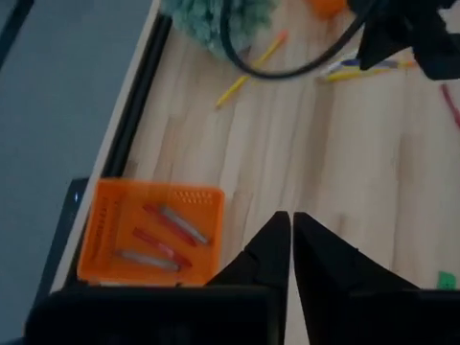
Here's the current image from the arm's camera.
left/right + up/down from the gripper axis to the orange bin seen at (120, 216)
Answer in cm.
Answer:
20.5 centimetres left and 13.3 centimetres down.
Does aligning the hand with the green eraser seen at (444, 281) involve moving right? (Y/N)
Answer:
Y.
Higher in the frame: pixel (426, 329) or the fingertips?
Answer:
The fingertips.
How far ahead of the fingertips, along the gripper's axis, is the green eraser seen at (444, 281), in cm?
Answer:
25.0 centimetres.
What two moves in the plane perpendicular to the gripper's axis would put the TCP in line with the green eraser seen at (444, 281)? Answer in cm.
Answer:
22.9 centimetres right and 22.4 centimetres down.
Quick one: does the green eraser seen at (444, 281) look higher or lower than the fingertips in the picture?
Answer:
Lower.
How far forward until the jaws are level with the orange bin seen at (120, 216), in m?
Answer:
0.265 metres.
